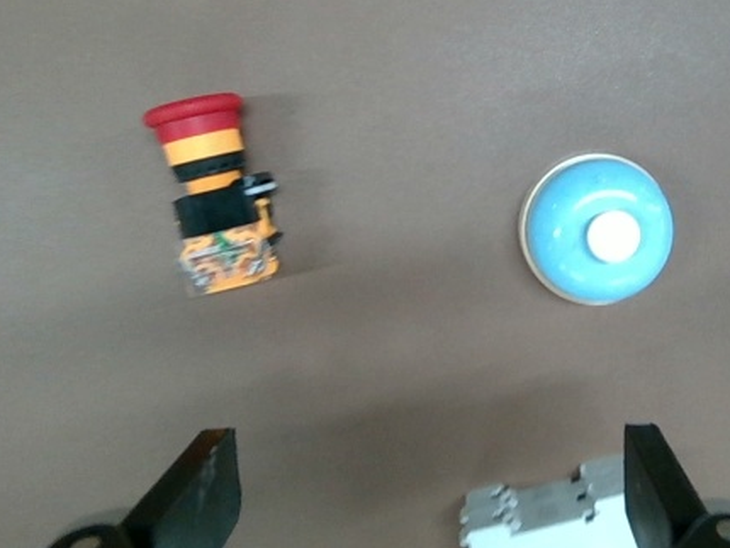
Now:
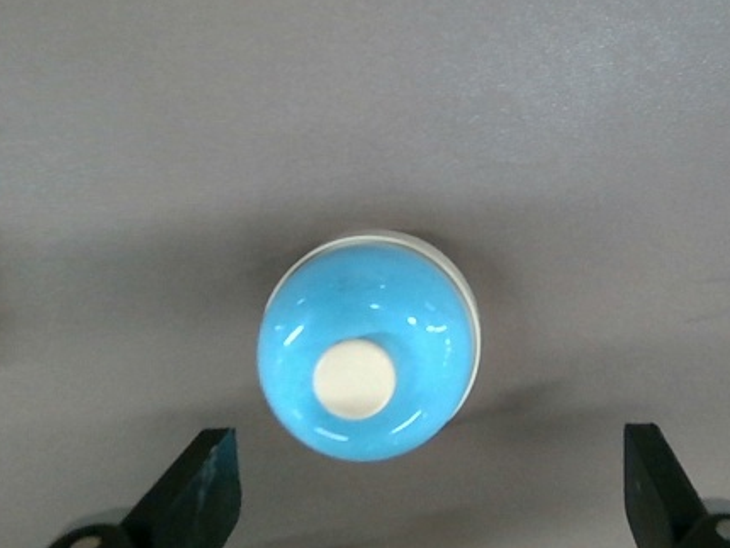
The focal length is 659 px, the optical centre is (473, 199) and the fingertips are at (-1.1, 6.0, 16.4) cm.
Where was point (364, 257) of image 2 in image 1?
[599, 164]
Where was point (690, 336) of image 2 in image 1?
out of view
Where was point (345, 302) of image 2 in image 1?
[599, 190]
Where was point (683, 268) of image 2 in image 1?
out of view
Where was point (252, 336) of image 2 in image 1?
[512, 232]
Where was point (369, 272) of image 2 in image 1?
[607, 171]
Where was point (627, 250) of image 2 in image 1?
out of view
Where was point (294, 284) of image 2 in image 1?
[557, 185]
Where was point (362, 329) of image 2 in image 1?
[612, 206]
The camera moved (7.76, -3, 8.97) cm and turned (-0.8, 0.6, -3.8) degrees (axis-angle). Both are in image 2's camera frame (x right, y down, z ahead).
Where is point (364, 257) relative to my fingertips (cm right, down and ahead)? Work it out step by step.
In image 1: (599, 164)
Lens distortion: small
Without the rotation = (599, 164) rotated by (0.8, -0.6, 3.8) degrees = (594, 163)
Shift in x = 594 - 364 = 230 px
Pixels from centre = 594 - 473 = 121 px
Depth = (focal length * move right - pixels from centre * move ahead) / shift = (659 * 7.76 - 121 * 8.97) / 230 = (5113.84 - 1085.37) / 230 = 4028.47 / 230 = 17.5 cm
Right of the camera = (x - centre x) * depth / focal length = (364 - 473) * 17.5 / 659 = -2.9 cm
Down from the camera = (y - centre y) * depth / focal length = (257 - 199) * 17.5 / 659 = 1.5 cm
Offset = (right, down, depth) - fingertips = (-2.9, 1.5, 17.5) - (-1.1, 6.0, 16.4) = (-1.8, -4.5, 1.1) cm
Between the fingers? no
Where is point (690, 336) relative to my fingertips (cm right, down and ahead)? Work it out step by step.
In image 1: out of view, so can't triangulate
Depth ~ 20.2 cm
Right of the camera = (x - centre x) * depth / focal length = (690 - 473) * 20.2 / 659 = 6.7 cm
Down from the camera = (y - centre y) * depth / focal length = (336 - 199) * 20.2 / 659 = 4.2 cm
Offset = (right, down, depth) - fingertips = (6.7, 4.2, 20.2) - (-1.1, 6.0, 16.4) = (7.8, -1.8, 3.8) cm
Between the fingers? no
